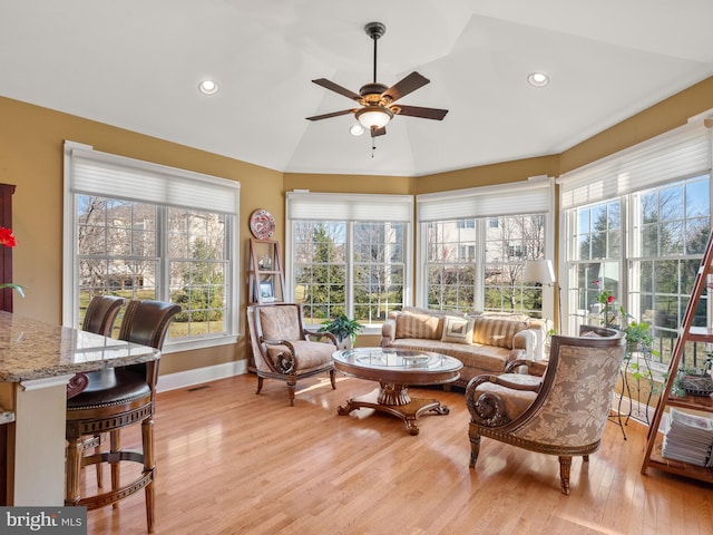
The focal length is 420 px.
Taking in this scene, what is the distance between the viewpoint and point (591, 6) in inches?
114

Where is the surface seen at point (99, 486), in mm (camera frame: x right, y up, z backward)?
(-1543, -1316, -2525)

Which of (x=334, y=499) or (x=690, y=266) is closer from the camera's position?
(x=334, y=499)

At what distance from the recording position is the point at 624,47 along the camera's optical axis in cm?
332

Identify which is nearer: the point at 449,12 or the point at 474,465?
the point at 474,465

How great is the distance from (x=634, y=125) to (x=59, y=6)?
16.2ft

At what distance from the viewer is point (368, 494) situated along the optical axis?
99.7 inches

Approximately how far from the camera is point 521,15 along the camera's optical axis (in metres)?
3.26

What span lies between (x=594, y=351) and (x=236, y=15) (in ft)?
12.2

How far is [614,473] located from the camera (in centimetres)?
283

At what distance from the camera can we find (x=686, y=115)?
3422 mm

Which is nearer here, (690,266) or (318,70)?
(690,266)

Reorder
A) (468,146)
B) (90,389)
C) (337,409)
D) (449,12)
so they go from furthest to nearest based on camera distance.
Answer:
(468,146) > (337,409) > (449,12) > (90,389)

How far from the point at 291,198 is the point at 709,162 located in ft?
15.1

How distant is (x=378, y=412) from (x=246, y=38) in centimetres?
366

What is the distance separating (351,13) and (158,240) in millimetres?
3086

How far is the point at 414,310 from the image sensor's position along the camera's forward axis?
18.6ft

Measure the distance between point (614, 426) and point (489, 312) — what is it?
1957 mm

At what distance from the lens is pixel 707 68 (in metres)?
3.19

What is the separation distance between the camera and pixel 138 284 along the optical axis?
179 inches

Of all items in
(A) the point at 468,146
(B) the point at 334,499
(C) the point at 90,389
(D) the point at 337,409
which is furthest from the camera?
(A) the point at 468,146

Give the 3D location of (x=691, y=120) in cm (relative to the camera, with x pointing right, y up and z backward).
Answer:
(263, 115, -330)

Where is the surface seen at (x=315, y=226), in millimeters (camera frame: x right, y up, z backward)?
(-594, 594, -6137)
